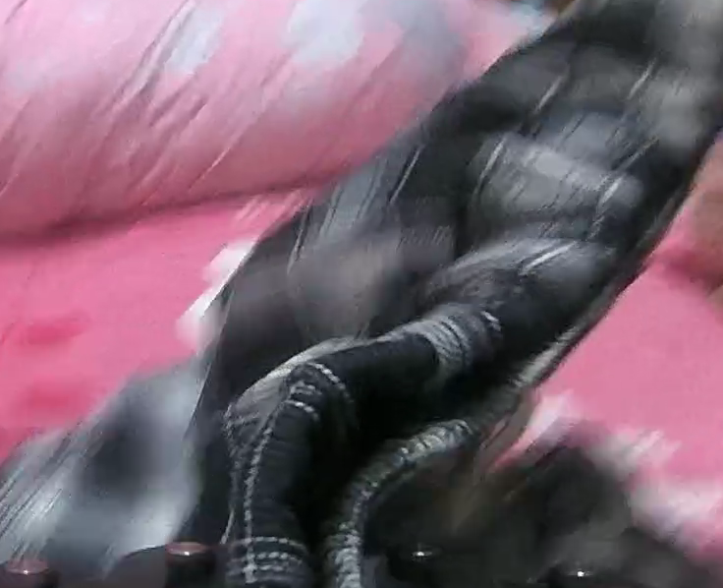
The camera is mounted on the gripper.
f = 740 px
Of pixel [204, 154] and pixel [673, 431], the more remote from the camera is pixel [204, 154].
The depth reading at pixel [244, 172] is 723 millimeters.
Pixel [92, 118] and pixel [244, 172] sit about 167 millimeters from each other.
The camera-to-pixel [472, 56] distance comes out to 950 millimeters.
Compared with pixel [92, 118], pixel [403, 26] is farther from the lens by 244 millimeters.
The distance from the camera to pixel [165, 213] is 689 millimeters.
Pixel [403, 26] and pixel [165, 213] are 382 millimeters apart.
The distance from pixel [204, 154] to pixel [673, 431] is 479 millimeters.
